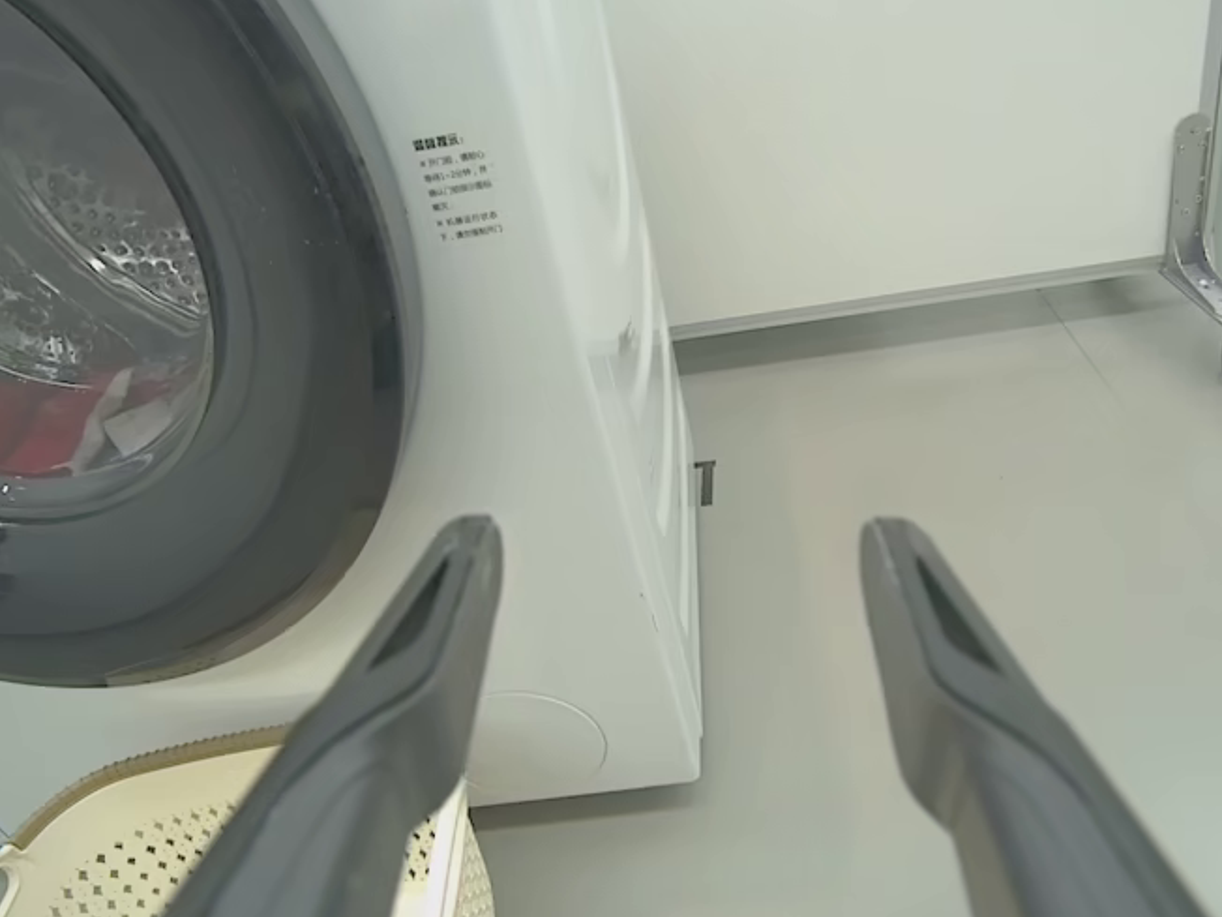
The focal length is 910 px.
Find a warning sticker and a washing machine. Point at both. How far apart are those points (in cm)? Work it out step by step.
Warning sticker: at (448, 158), depth ≈ 36.7 cm
Washing machine: at (57, 426), depth ≈ 50.3 cm
Offset in the image plane ≈ 26.4 cm
Depth offset = 50.3 - 36.7 = 13.6 cm
Total distance = √(offset in the image plane² + depth offset²) = √(26.4² + 13.6²) = 29.7 cm
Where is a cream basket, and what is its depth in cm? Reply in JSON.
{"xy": [98, 857], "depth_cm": 53.8}
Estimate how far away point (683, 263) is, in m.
1.004
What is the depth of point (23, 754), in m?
0.583
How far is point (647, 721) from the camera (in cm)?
55.8
